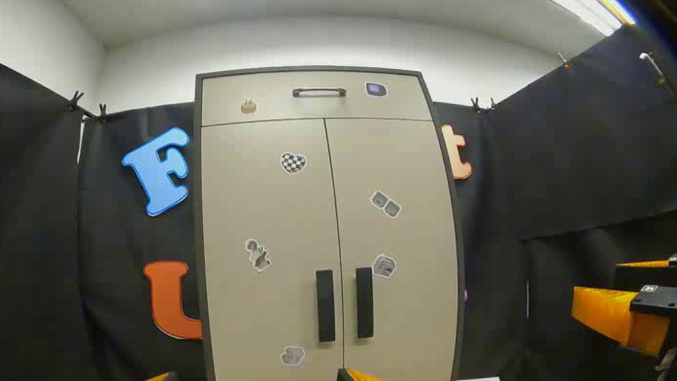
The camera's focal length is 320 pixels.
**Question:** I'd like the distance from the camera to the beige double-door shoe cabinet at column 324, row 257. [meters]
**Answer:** 0.575 metres

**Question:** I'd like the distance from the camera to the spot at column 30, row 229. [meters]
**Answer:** 0.613 metres

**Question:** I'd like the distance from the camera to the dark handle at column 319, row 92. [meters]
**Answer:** 0.679 metres

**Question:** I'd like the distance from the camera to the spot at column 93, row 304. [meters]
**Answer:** 0.794 metres

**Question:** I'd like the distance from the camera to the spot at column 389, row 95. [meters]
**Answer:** 0.721 metres

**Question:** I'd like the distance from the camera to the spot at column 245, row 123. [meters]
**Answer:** 0.616 metres

